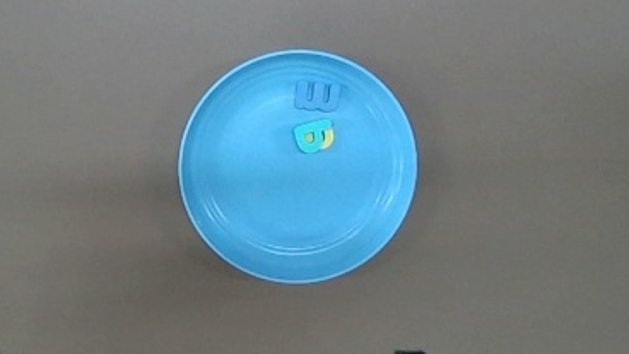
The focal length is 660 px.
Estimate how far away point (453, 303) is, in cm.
59.1
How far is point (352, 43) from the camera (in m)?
0.560
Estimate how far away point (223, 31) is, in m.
0.559
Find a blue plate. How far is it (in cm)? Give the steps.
Location: (298, 154)
Edges: (214, 250), (382, 82)
Size in the image = √((382 - 214)² + (250 - 82)²) = 238 px
Real size ≈ 19.8 cm
Depth = focal length × real size / size in the image = 660 × 19.8 / 238 = 54.9 cm
